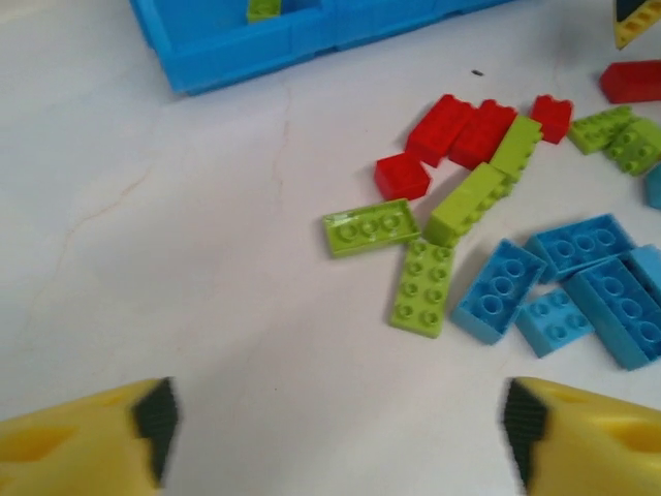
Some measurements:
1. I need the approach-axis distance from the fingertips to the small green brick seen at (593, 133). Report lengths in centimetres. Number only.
27.7
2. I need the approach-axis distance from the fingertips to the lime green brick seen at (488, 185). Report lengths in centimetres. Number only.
20.4
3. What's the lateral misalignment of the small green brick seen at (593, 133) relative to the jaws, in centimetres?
right by 21.6
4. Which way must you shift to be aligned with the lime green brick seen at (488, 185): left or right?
right
